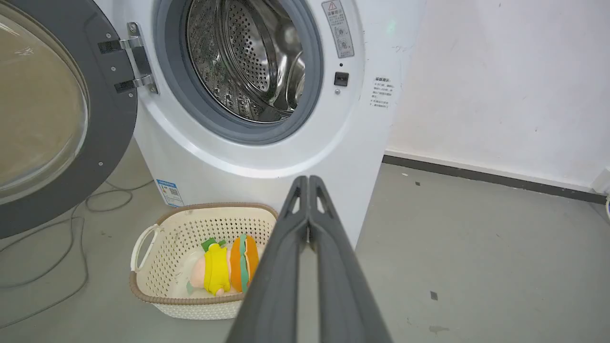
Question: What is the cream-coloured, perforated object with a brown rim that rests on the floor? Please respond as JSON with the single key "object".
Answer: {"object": "basket"}

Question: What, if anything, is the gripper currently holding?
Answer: Nothing

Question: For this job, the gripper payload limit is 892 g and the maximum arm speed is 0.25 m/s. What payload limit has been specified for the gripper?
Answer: 892 g

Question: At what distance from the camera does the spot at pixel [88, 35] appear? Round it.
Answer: 0.37 m

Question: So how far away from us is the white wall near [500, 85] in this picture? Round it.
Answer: 0.74 m

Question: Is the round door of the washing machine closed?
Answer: No, the door of the washing machine is open.

